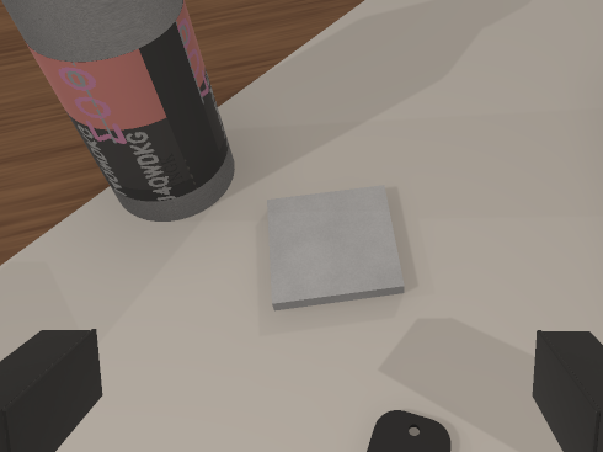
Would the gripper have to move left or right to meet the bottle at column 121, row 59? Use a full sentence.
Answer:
Aligning the TCP with the bottle at column 121, row 59 requires a shift to the left.
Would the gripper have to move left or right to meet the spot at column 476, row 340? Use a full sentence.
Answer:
Aligning the TCP with the spot at column 476, row 340 requires a shift to the right.
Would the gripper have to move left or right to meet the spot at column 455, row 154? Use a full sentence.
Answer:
Aligning the TCP with the spot at column 455, row 154 requires a shift to the right.
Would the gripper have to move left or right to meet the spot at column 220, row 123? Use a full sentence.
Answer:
Aligning the TCP with the spot at column 220, row 123 requires a shift to the left.
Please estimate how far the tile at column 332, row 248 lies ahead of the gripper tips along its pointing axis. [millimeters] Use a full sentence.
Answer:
The remaining forward travel before the fingers are even with the tile at column 332, row 248 is 111mm.
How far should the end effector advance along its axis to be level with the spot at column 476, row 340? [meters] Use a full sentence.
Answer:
The approach-axis offset between the TCP and the spot at column 476, row 340 is 0.083m.
